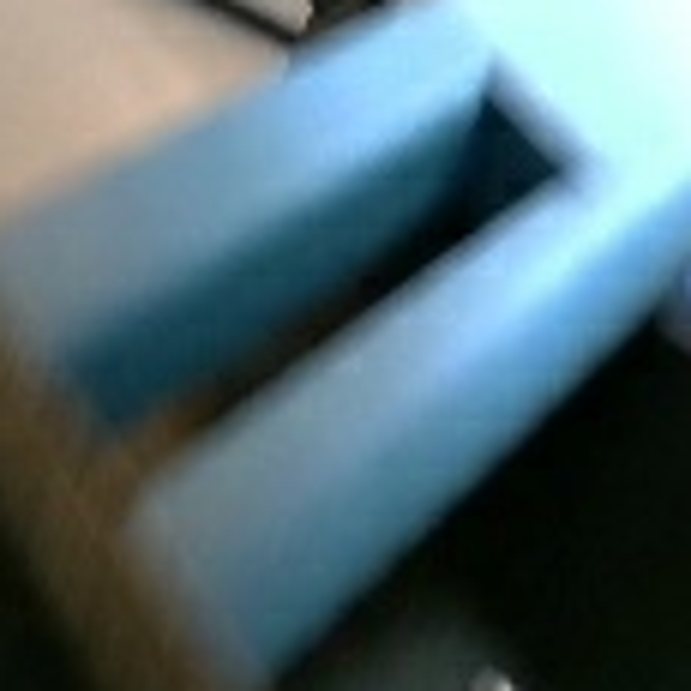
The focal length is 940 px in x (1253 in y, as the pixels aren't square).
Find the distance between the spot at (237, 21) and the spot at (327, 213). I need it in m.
0.298 meters.

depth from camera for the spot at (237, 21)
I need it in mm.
410 millimeters.

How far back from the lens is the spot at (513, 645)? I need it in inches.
6.3 inches.

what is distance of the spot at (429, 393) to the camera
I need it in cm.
11.1 centimeters.

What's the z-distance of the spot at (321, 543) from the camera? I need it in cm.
10.4 centimeters.

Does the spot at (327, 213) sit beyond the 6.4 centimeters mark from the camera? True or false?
True.

